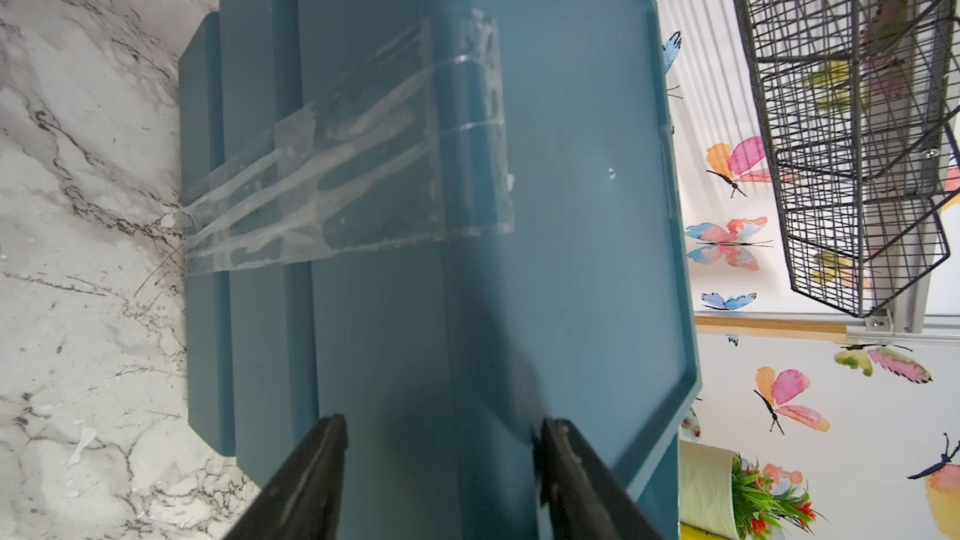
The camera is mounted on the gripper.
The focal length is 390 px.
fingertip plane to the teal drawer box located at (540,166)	3.9cm
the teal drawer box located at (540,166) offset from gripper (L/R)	Right 2.7cm
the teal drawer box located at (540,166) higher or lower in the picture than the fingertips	Higher
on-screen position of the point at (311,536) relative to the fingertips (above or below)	Below
